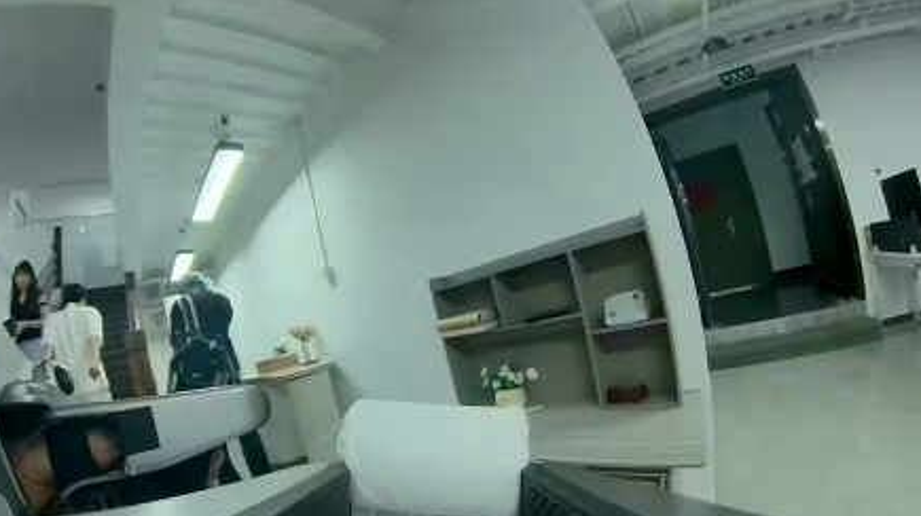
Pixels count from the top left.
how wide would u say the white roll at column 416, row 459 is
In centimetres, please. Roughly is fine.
3 cm
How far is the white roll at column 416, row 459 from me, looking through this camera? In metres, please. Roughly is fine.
0.09 m
